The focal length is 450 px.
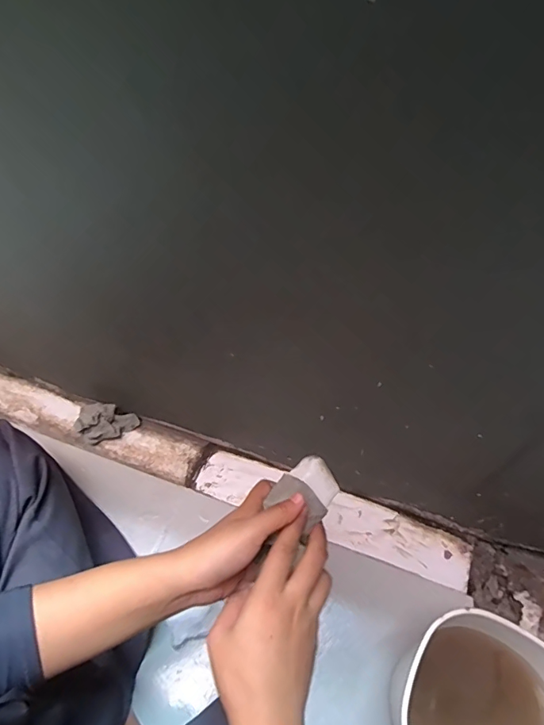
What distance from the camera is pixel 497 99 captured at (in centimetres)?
38.9

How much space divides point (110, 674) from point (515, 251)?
55.1cm

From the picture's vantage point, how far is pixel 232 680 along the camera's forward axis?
0.994ft

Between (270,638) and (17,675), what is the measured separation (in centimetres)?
17.3

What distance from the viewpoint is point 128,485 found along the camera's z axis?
22.76 inches

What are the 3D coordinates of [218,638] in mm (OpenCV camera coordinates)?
(-39, 203, 333)

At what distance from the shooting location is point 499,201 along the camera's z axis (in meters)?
0.424

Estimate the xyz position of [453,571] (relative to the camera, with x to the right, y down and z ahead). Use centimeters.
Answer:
(21.9, 25.1, 54.4)

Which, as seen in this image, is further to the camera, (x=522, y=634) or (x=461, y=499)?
(x=461, y=499)

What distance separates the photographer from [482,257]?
0.439m

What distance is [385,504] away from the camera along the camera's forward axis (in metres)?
0.588

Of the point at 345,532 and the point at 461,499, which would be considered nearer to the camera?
the point at 461,499

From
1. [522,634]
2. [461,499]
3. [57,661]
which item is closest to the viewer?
[57,661]

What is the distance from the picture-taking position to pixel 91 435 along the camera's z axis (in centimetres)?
61.8

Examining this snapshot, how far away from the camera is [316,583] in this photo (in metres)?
0.363

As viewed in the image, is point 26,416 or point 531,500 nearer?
point 531,500

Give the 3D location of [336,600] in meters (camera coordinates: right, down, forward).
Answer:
(0.077, 0.283, 0.538)

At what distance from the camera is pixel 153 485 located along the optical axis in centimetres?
58.1

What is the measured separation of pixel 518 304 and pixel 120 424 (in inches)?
20.17

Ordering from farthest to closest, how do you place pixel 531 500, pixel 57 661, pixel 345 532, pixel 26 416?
pixel 26 416
pixel 345 532
pixel 531 500
pixel 57 661

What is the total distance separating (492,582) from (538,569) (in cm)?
5.6

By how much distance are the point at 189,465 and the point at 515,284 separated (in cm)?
44.7

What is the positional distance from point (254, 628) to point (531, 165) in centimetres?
45.0
